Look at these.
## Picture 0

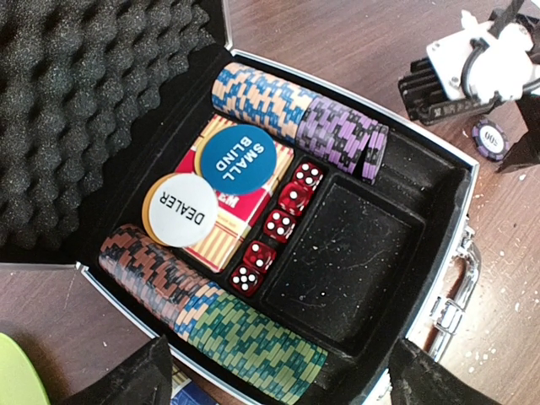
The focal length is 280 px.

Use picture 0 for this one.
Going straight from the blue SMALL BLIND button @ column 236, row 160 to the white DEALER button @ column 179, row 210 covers 5 centimetres.
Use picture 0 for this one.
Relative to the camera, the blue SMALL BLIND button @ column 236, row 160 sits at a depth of 17 centimetres.
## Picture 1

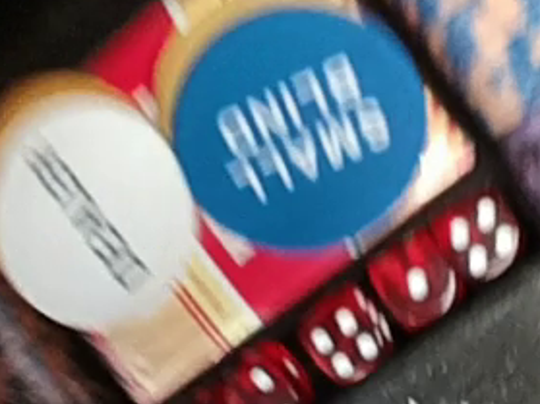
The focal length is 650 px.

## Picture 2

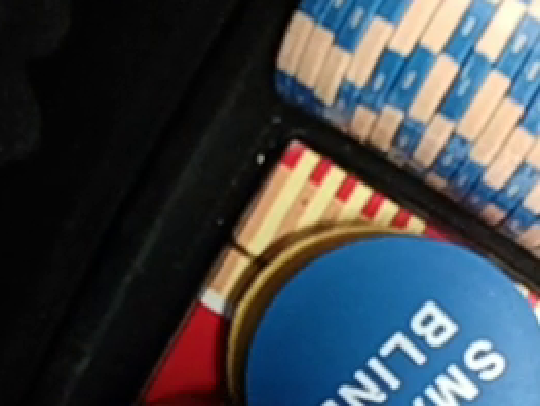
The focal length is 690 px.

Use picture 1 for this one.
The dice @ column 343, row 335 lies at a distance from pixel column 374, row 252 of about 2 centimetres.
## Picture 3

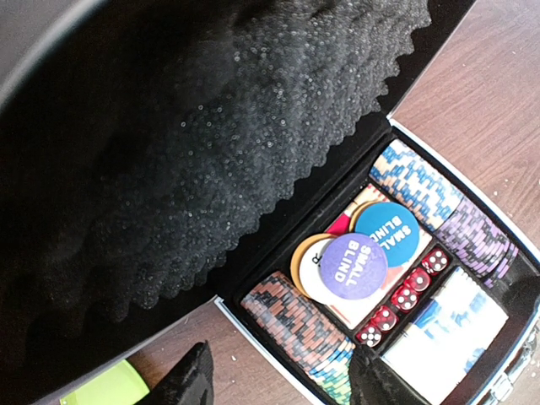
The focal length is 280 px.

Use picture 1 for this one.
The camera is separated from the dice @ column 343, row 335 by 14 centimetres.
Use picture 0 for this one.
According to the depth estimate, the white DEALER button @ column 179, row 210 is 17 centimetres from the camera.
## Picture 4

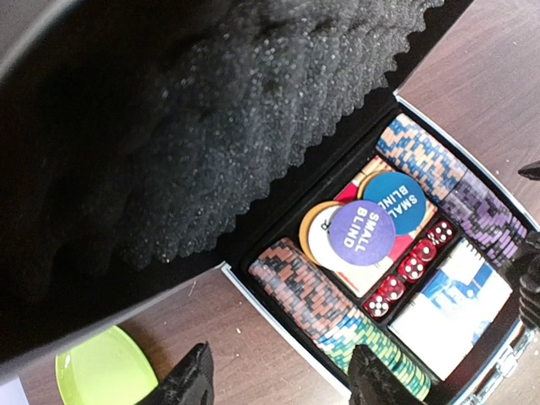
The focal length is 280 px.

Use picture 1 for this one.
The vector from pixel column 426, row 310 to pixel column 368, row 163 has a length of 4 centimetres.
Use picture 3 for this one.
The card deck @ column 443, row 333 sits 17 centimetres from the camera.
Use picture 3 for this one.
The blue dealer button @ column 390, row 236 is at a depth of 19 centimetres.
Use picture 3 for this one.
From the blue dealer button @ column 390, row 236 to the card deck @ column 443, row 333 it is 9 centimetres.
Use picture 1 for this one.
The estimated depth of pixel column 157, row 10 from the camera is 13 centimetres.
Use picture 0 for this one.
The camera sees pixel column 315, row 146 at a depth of 17 centimetres.
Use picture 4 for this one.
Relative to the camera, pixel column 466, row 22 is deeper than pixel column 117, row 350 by 4 centimetres.
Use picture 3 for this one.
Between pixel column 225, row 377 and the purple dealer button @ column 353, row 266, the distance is 15 centimetres.
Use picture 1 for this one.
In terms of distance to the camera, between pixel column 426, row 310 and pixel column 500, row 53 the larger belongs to pixel column 426, row 310.
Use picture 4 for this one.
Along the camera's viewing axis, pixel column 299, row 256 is 20 centimetres out.
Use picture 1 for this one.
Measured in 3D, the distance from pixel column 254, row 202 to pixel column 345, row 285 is 3 centimetres.
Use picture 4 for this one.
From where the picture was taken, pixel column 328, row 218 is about 20 centimetres away.
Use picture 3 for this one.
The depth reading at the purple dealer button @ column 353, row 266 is 19 centimetres.
